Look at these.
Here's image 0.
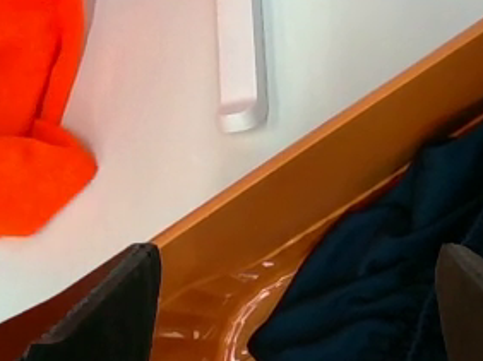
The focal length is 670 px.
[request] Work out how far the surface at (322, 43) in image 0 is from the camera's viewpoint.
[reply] 49.8 cm
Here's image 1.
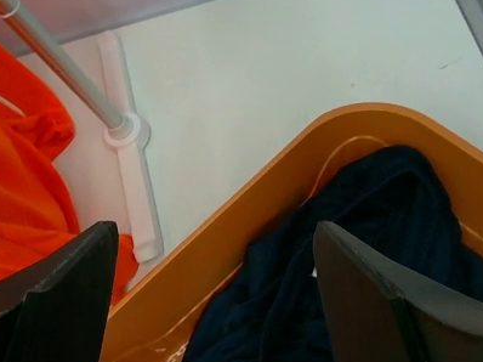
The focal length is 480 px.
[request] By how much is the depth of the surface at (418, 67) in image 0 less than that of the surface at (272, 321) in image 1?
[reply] 10.4 cm
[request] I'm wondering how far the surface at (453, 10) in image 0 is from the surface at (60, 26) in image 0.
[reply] 29.7 cm
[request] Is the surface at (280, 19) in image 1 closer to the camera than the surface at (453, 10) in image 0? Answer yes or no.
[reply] no
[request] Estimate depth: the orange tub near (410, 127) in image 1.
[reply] 39.8 cm
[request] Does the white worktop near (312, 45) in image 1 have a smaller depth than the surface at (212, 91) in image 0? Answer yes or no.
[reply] no
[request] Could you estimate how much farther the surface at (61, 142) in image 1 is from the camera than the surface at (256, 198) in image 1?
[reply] 24.5 cm
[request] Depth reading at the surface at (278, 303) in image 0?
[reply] 41.3 cm
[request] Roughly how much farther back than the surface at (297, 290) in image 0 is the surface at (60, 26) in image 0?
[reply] 12.6 cm
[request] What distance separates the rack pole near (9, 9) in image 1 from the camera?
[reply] 41.2 cm
